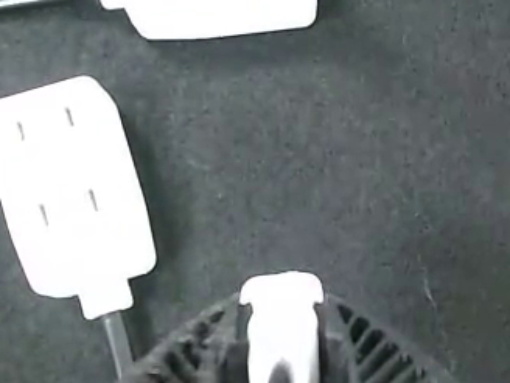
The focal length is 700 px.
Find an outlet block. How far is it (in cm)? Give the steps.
Location: (64, 190)
Edge pixels: (41, 89), (104, 314)
Size in the image = √((104 - 41)² + (314 - 89)²) = 234 px
True size ≈ 5.6 cm
Distance from the camera = focal length · true size / size in the image = 700 · 5.6 / 234 = 16.8 cm
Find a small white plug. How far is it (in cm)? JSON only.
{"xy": [280, 354], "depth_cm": 12.2}
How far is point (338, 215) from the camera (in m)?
0.183
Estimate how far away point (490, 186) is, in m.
0.185
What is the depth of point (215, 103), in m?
0.188
